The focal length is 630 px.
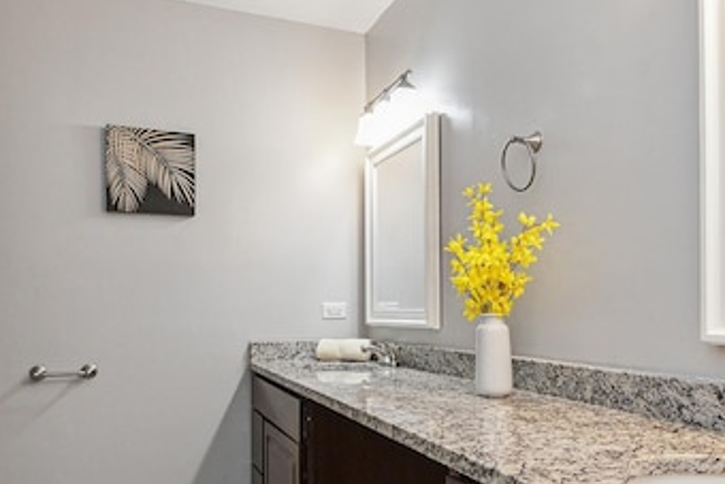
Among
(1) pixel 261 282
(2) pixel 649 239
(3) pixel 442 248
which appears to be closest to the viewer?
(2) pixel 649 239

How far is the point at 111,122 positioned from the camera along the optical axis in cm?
274

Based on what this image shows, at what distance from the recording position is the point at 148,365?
8.90 ft

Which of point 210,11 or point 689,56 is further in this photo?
point 210,11

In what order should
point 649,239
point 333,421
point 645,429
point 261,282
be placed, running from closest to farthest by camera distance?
point 645,429
point 649,239
point 333,421
point 261,282

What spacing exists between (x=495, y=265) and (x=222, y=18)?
192 centimetres

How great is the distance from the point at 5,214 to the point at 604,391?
2.32 metres

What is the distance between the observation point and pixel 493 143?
208 centimetres

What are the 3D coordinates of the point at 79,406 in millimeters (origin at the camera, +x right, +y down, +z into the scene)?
(-1151, 677, 2602)

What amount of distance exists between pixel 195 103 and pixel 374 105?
0.79 m

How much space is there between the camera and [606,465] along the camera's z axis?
912 mm

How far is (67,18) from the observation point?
2.72m

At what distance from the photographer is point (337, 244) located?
3.06 m

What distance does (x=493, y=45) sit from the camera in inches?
81.8

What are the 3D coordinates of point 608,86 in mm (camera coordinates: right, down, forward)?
(614, -383, 1570)

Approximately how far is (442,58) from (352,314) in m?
1.27

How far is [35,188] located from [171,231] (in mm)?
542

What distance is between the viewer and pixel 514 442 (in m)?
1.08

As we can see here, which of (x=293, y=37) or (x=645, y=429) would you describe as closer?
(x=645, y=429)

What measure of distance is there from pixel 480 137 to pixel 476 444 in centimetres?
132

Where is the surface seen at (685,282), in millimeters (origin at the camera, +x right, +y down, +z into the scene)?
(694, 88, 1321)

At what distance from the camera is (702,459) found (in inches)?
37.0

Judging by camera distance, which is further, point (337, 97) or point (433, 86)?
point (337, 97)
